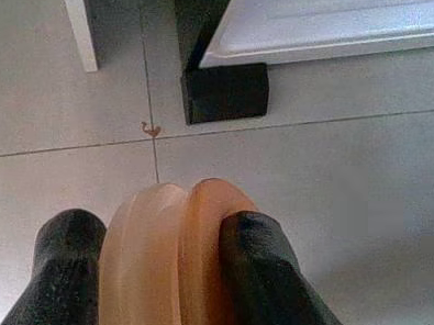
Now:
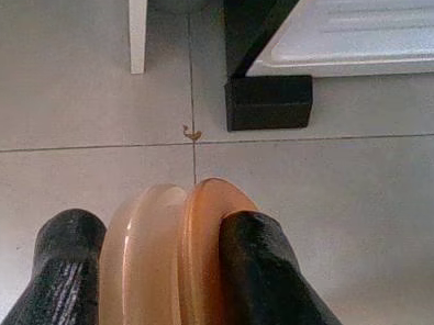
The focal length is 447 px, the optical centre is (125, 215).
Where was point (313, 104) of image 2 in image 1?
[270, 92]
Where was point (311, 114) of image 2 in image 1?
[269, 102]
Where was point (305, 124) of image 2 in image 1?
[264, 112]
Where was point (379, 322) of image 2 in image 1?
[350, 305]
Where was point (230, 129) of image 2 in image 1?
[188, 122]
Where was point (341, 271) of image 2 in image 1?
[309, 258]
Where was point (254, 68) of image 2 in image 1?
[206, 60]
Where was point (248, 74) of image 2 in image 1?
[201, 65]
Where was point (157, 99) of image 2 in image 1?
[114, 96]
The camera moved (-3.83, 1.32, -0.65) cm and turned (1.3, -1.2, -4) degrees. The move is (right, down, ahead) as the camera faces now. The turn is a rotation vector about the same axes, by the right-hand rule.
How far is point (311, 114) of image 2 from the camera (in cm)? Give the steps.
Match in image 1: (269, 102)
Lens distortion: small
Without the rotation = (269, 102) rotated by (-1.3, 1.2, 4) degrees = (286, 123)
Shift in x = 286 - 311 = -25 px
Pixels from centre = 286 - 125 = 161 px
Depth = (focal length * move right - pixels from centre * move ahead) / shift = (447 * (-3.83) - 161 * (-0.65)) / (-25) = (-1712.01 - (-104.65)) / (-25) = -1607.36 / (-25) = 64.3 cm
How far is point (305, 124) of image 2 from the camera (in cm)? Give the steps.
Match in image 1: (264, 112)
Lens distortion: small
Without the rotation = (264, 112) rotated by (-1.3, 1.2, 4) degrees = (280, 132)
Shift in x = 280 - 305 = -25 px
Pixels from centre = 280 - 125 = 155 px
Depth = (focal length * move right - pixels from centre * move ahead) / shift = (447 * (-3.83) - 155 * (-0.65)) / (-25) = (-1712.01 - (-100.75)) / (-25) = -1611.26 / (-25) = 64.5 cm
